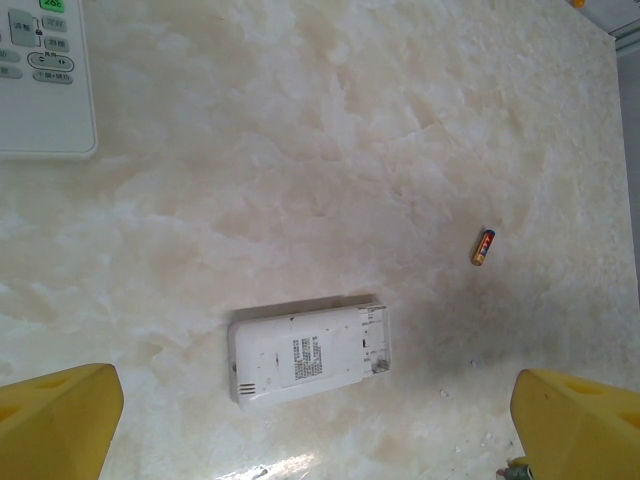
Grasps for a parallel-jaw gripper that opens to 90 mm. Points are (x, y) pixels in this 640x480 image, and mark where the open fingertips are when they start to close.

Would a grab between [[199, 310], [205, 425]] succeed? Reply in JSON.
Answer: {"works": false, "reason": "misses"}

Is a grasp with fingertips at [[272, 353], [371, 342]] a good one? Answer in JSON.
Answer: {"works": false, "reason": "too_narrow"}

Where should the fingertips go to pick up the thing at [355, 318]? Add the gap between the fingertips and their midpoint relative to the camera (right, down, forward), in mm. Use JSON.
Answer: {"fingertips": [[313, 294], [320, 403]], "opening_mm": 76, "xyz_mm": [3, 74, 277]}

